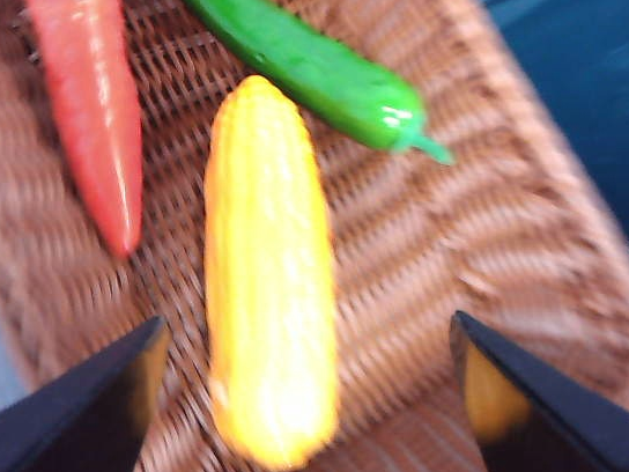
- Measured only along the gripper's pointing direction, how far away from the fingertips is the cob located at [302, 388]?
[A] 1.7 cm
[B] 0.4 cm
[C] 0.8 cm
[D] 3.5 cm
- D
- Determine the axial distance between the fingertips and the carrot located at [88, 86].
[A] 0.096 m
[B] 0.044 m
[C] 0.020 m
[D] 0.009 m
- A
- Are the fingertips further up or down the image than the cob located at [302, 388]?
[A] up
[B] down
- A
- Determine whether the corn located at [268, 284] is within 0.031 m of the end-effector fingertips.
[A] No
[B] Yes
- A
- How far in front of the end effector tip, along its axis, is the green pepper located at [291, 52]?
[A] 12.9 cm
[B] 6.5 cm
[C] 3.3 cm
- A
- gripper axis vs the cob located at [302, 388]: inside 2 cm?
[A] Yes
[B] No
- B
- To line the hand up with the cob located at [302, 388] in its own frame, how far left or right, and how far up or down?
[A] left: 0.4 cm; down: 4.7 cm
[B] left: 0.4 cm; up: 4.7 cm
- A
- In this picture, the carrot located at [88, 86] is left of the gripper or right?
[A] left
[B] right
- A
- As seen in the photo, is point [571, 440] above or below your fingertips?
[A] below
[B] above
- A
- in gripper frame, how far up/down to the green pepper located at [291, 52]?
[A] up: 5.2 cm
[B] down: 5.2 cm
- A
